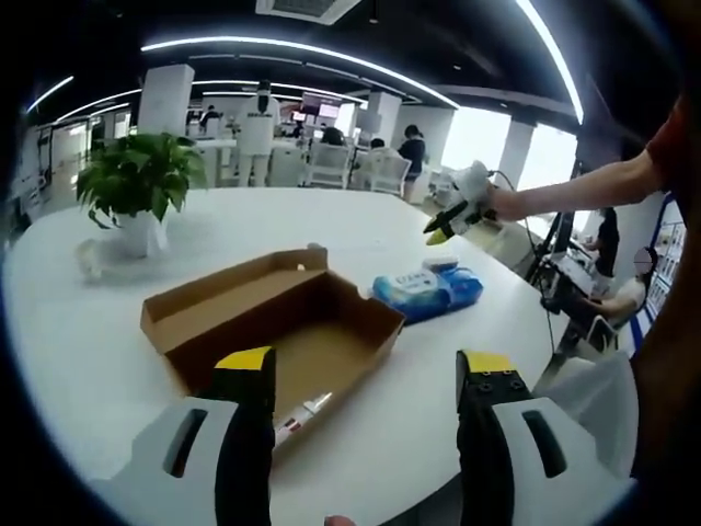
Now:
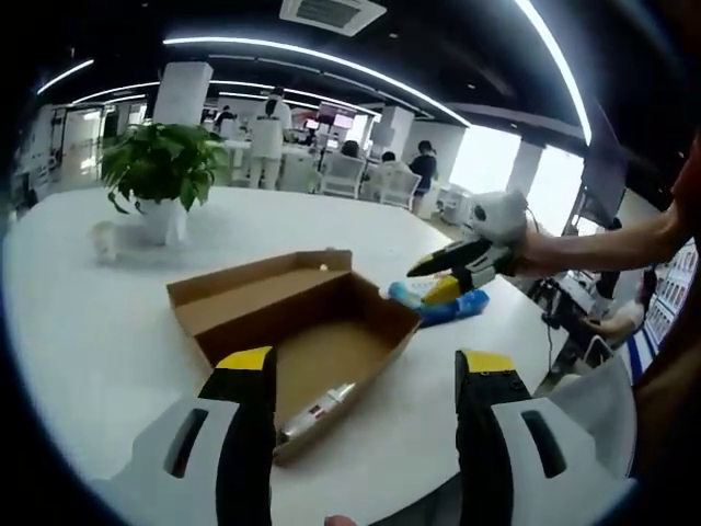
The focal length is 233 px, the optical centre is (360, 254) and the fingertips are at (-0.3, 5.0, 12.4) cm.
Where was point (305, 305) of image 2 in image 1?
[281, 309]
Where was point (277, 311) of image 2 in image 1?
[252, 319]
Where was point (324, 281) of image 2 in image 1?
[299, 282]
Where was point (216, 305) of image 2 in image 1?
[190, 318]
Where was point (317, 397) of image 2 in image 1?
[292, 409]
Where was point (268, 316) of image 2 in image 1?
[243, 325]
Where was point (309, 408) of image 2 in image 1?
[284, 421]
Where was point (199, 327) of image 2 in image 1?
[172, 343]
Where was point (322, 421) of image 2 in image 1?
[299, 432]
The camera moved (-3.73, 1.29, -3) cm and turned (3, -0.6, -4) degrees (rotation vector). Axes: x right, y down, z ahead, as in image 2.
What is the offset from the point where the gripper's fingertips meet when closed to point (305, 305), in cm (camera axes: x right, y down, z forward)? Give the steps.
Match in image 1: (281, 309)
Lens distortion: too large to triangulate
Depth ≈ 34.4 cm
Right of the camera ≈ -8.5 cm
Down from the camera ≈ 7.8 cm
From the fingertips = (right, down, depth) - fingertips = (-8.5, 7.8, 34.4) - (-0.3, 5.0, 12.4) = (-8.2, 2.8, 22.0) cm
Would the fingertips close on that exact spot? no
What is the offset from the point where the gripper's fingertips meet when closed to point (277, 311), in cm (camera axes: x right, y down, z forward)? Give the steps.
Match in image 1: (252, 319)
Lens distortion: too large to triangulate
Depth ≈ 29.9 cm
Right of the camera ≈ -11.4 cm
Down from the camera ≈ 7.9 cm
From the fingertips = (right, down, depth) - fingertips = (-11.4, 7.9, 29.9) - (-0.3, 5.0, 12.4) = (-11.1, 2.9, 17.5) cm
Would the fingertips close on that exact spot? no
